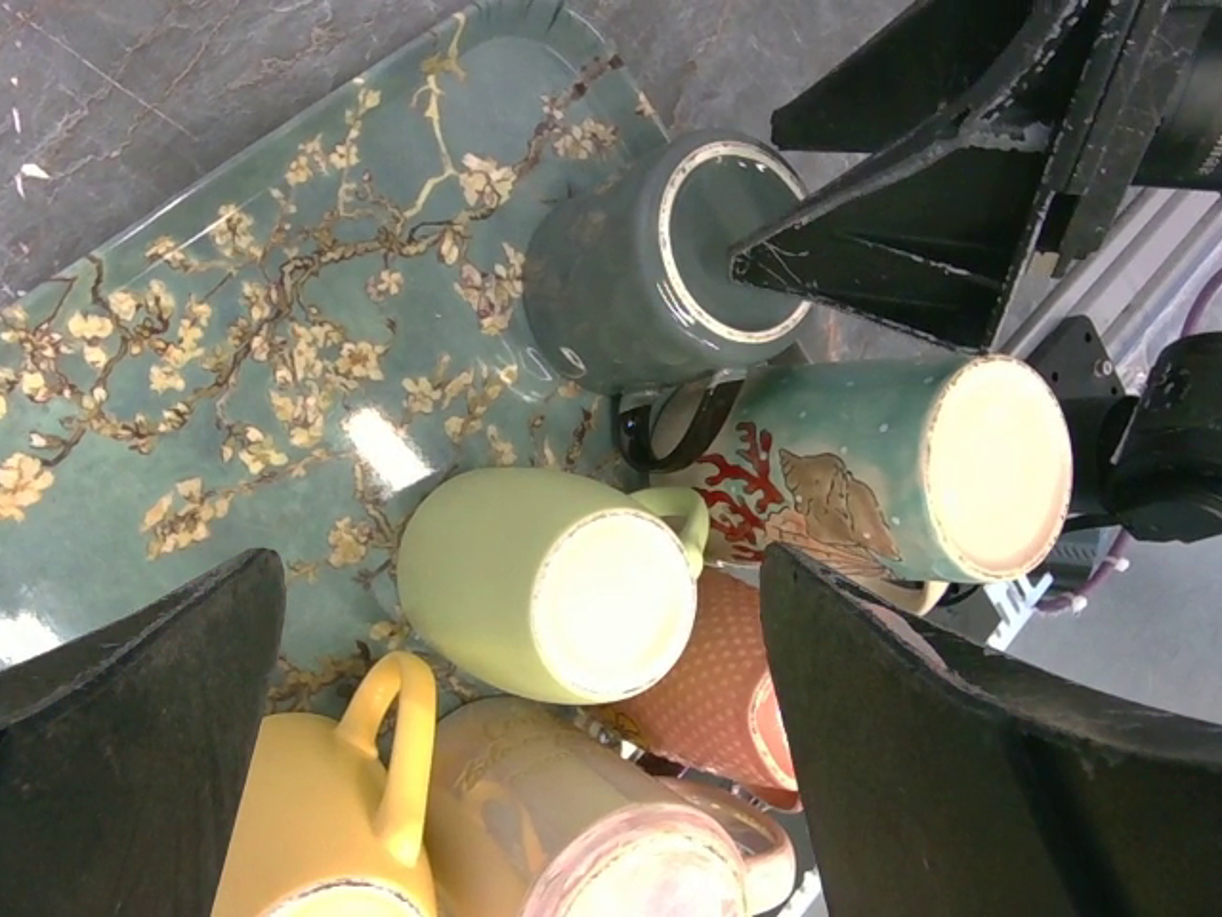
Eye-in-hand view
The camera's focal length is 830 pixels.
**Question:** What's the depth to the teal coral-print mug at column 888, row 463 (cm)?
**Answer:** Roughly 25.9 centimetres.

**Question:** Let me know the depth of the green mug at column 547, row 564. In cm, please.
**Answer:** Close to 23.7 centimetres.

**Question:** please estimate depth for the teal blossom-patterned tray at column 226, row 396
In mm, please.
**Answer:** 298 millimetres or so.

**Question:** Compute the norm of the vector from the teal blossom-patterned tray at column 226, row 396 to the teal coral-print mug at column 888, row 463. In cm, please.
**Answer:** It's about 22.8 centimetres.

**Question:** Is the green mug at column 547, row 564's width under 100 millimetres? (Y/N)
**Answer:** Y

